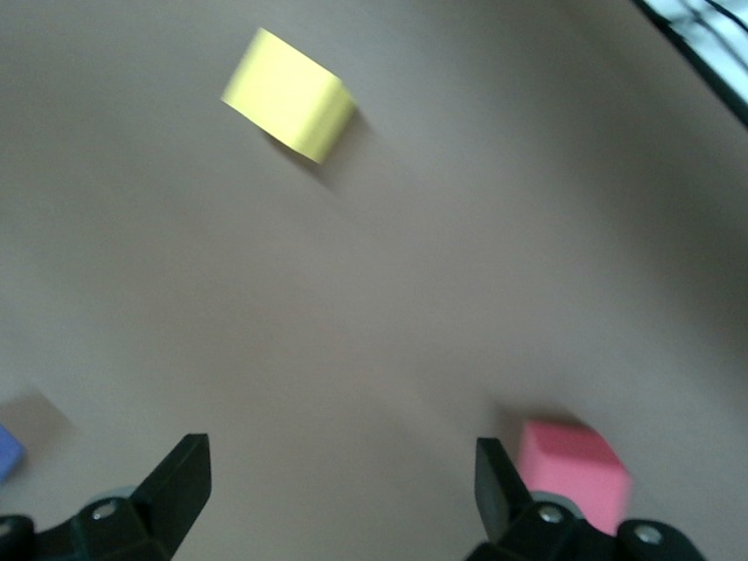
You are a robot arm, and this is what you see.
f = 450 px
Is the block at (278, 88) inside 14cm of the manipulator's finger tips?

nope

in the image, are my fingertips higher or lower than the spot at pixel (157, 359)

lower

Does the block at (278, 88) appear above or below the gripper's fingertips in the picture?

above

